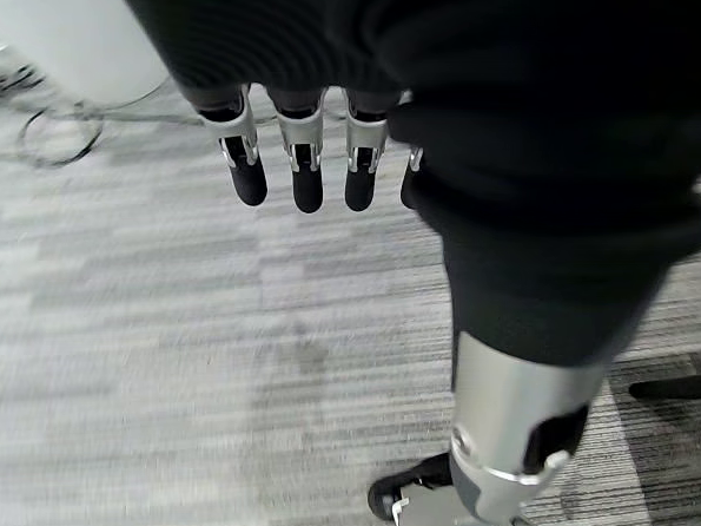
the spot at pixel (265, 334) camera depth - 625 mm.
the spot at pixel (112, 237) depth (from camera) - 708 mm.
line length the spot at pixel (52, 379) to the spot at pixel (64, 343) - 60 mm.
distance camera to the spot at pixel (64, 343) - 638 mm.
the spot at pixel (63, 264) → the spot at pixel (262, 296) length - 385 mm.
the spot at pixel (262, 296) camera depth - 653 mm.
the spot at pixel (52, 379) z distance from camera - 617 mm.
